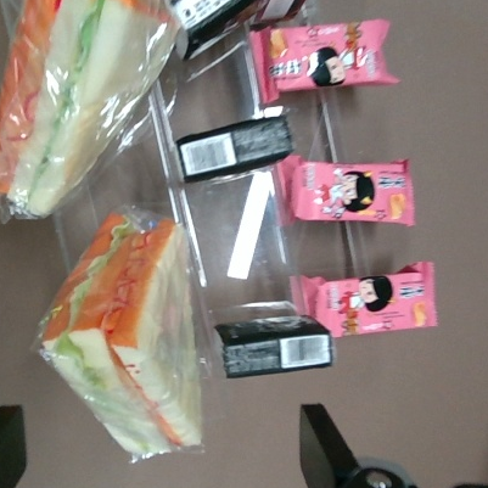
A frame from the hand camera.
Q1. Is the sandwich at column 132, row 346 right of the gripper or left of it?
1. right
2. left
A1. 2

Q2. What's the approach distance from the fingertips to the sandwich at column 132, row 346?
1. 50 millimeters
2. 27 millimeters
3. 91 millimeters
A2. 2

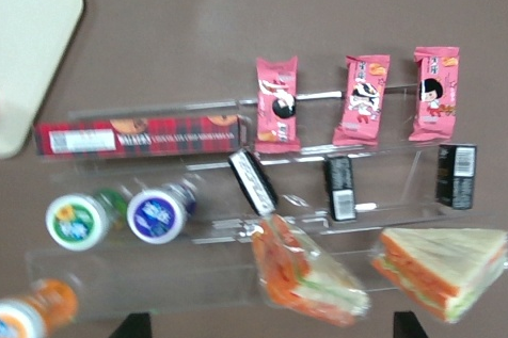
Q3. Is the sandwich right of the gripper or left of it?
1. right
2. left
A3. 1

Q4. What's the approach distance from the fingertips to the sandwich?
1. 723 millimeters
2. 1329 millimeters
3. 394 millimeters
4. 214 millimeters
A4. 4

